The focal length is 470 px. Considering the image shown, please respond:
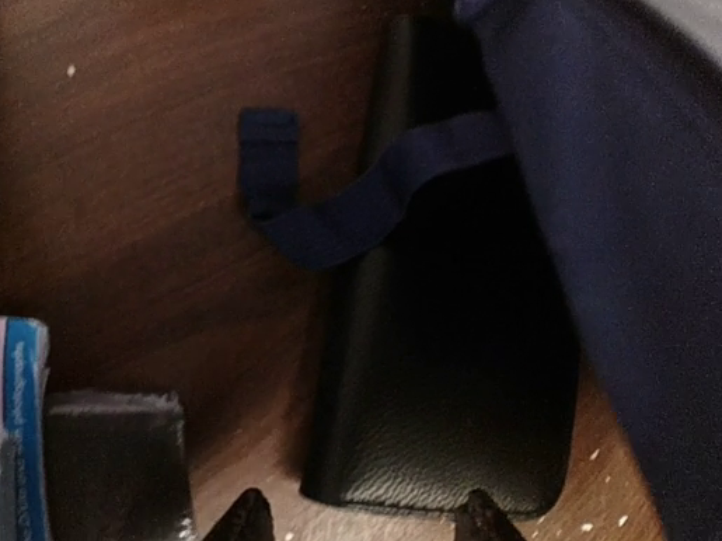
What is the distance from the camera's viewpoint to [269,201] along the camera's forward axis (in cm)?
18.6

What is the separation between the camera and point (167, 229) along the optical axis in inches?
6.70

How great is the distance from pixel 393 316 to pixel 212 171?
0.092m

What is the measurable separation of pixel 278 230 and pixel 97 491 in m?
0.112

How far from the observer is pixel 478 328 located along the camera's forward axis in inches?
6.75

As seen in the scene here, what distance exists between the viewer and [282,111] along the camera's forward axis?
198mm

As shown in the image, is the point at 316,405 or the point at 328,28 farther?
the point at 328,28

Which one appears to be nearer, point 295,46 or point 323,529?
point 323,529

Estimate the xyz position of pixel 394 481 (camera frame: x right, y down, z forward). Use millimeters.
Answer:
(12, 72, 151)

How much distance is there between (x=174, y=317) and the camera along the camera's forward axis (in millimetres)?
164

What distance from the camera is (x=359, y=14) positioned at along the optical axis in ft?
0.750

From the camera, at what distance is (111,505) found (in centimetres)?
12.3

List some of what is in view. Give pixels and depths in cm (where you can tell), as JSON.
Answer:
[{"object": "blue strap", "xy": [348, 199]}, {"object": "black leather case", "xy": [439, 381], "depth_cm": 16.3}, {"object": "bag", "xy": [656, 269]}]

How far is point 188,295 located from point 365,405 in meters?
0.076

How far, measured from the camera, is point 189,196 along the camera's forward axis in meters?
0.176

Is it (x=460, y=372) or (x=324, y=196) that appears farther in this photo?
(x=324, y=196)

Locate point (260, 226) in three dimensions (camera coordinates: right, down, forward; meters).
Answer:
(-0.039, -0.017, 0.180)

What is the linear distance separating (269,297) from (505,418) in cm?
10.1
